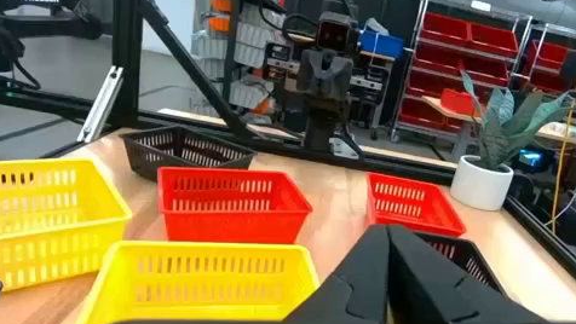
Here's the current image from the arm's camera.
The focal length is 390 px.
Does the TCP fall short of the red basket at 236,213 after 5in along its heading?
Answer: Yes.
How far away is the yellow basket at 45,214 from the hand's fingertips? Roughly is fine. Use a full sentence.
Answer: Distance from the claw tips to the yellow basket at 45,214 is estimated at 17in.
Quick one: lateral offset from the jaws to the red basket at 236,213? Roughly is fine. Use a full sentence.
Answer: The lateral offset of the red basket at 236,213 from the gripper fingertips is 5in left.
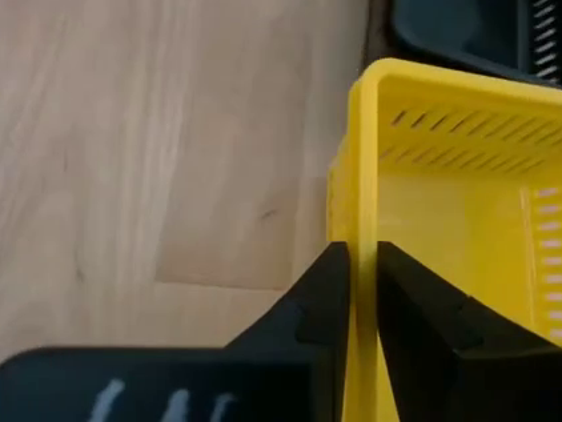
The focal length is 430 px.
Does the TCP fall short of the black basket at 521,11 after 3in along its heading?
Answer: Yes.
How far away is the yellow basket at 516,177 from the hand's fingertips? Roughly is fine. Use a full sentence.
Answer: Distance from the claw tips to the yellow basket at 516,177 is estimated at 4in.
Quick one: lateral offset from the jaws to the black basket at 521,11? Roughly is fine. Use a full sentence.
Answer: The lateral offset of the black basket at 521,11 from the gripper fingertips is 4in right.
